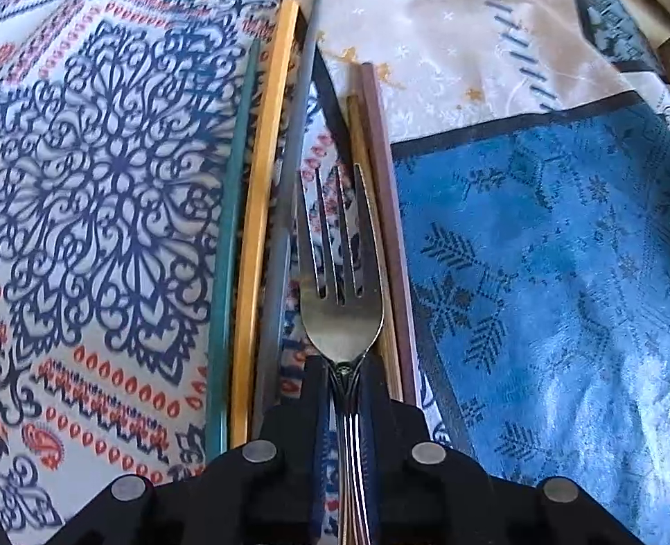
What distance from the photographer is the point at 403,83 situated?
15.3cm

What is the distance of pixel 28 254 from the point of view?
11.8cm

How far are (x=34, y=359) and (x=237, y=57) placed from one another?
128 millimetres

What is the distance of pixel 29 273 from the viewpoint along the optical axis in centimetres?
11.7

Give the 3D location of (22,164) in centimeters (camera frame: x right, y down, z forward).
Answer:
(-11.6, -3.9, 12.3)

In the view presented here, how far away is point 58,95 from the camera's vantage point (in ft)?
0.428

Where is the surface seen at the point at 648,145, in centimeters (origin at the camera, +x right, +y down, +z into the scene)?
(15.6, -6.3, 16.3)

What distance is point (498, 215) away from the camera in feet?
0.490

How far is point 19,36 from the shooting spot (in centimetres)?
13.2

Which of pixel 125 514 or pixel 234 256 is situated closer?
pixel 125 514

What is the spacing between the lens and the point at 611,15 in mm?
199

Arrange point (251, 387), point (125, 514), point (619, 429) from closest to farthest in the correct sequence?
point (125, 514), point (251, 387), point (619, 429)

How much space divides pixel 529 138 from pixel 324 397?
0.132 metres

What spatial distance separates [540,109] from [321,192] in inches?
4.28

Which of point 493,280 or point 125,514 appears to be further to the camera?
point 493,280

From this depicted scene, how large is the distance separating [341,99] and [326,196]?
0.127ft

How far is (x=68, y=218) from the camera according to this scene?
123 millimetres
